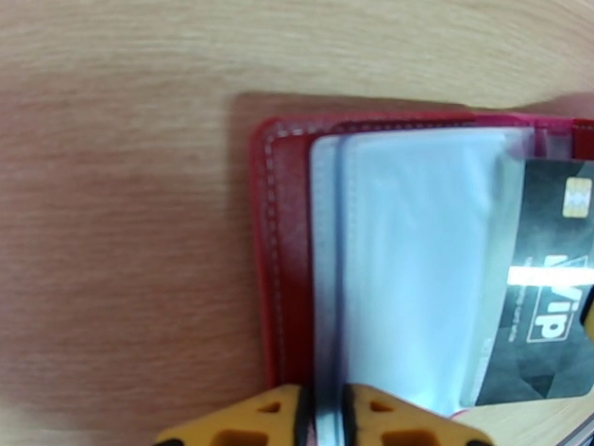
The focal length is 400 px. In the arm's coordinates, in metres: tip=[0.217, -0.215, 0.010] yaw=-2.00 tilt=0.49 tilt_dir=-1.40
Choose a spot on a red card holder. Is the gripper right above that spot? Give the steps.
Red card holder: pixel (280, 144)
Going straight down, the gripper lands at: (327, 397)
Gap right in the picture: about -0.012 m
Gap up in the picture: about 0.062 m
Picture right, in the arm's axes = (cos(yaw), sin(yaw)) = (cos(-2.00), sin(-2.00)) = (-0.416, -0.909)
Picture up, in the arm's axes = (-sin(yaw), cos(yaw)) = (0.909, -0.416)
Move = gap right * picture right + gap up * picture up = -0.012 * (-0.416, -0.909) + 0.062 * (0.909, -0.416) = (0.061, -0.015) m
New position = tip + move = (0.217, -0.215) + (0.061, -0.015) = (0.278, -0.230) m
Distance to move = sqrt(0.061^2 + (-0.015)^2) = 0.063 m
Lined up (within 0.02 m)? 0.063 >= 0.02, so no
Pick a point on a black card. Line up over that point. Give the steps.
Black card: pixel (582, 207)
Going straight down, the gripper lands at: (327, 397)
Gap right in the picture: about 0.070 m
Gap up in the picture: about 0.046 m
Picture right, in the arm's axes = (cos(yaw), sin(yaw)) = (cos(-2.00), sin(-2.00)) = (-0.416, -0.909)
Picture up, in the arm's axes = (-sin(yaw), cos(yaw)) = (0.909, -0.416)
Move = gap right * picture right + gap up * picture up = 0.070 * (-0.416, -0.909) + 0.046 * (0.909, -0.416) = (0.013, -0.083) m
New position = tip + move = (0.217, -0.215) + (0.013, -0.083) = (0.230, -0.298) m
Distance to move = sqrt(0.013^2 + (-0.083)^2) = 0.084 m
Lined up before the move (within 0.02 m)? 0.084 >= 0.02, so no
